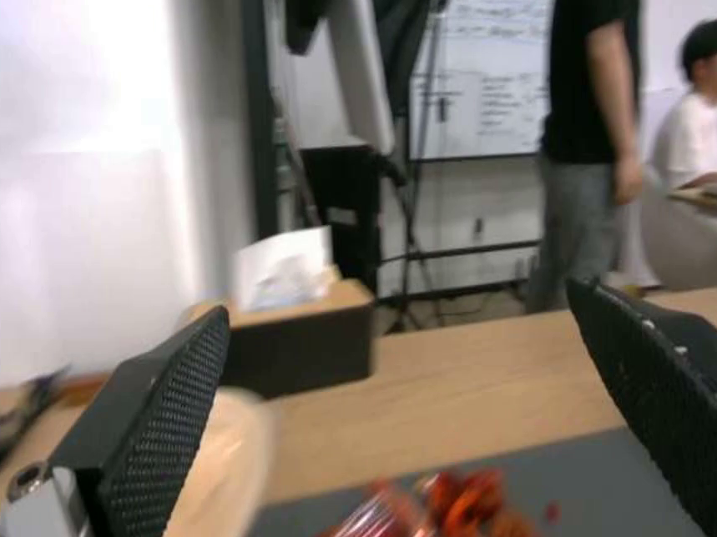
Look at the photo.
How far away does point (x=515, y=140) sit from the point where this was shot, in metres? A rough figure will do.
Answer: Around 2.43 m.
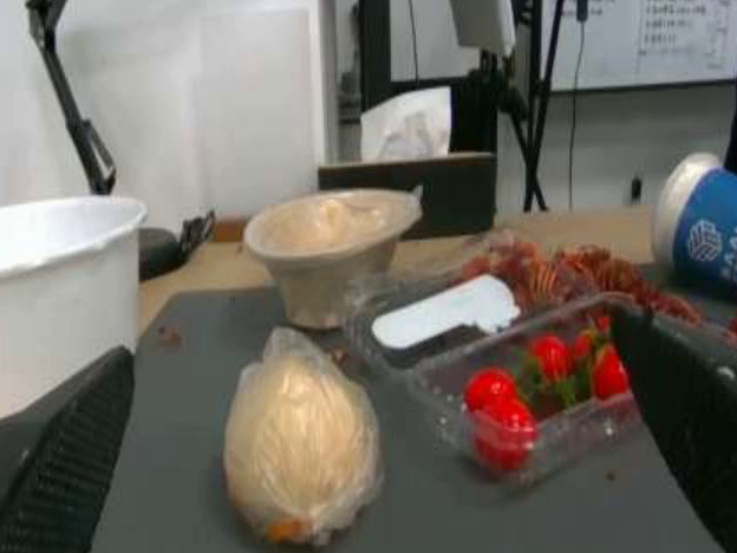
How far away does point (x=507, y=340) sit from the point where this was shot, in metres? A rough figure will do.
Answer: Around 0.40 m.
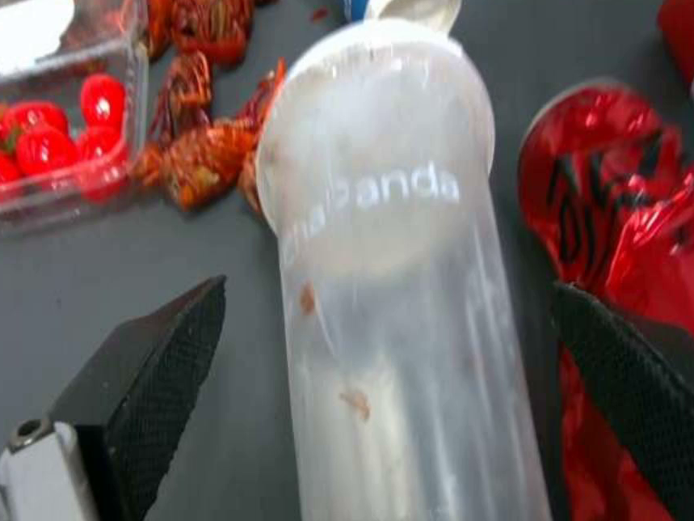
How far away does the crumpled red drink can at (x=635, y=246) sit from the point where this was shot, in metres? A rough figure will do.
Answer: Around 0.12 m.
